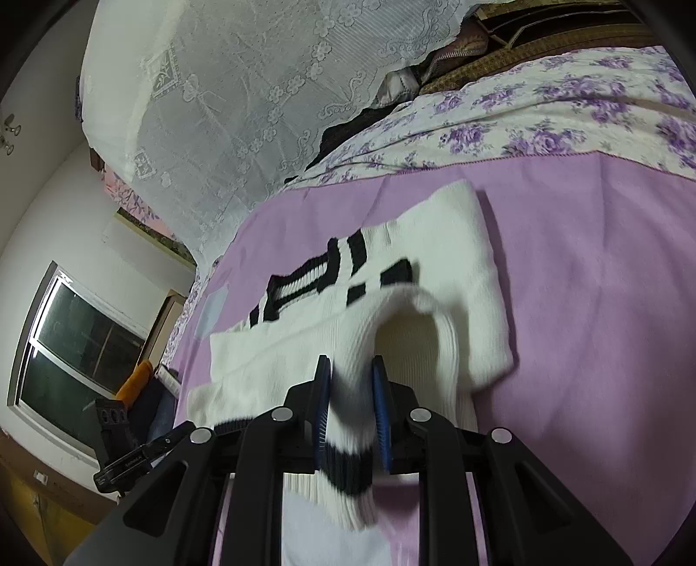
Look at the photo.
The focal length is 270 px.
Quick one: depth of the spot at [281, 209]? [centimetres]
Close to 55.4 centimetres.
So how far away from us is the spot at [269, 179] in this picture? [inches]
Roughly 29.1 inches.
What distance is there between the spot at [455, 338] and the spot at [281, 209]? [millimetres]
Looks like 517 millimetres.
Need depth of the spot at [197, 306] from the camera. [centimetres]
Roughly 83.3 centimetres from the viewpoint.
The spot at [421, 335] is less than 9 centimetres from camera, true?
no
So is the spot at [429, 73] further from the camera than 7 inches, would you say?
yes
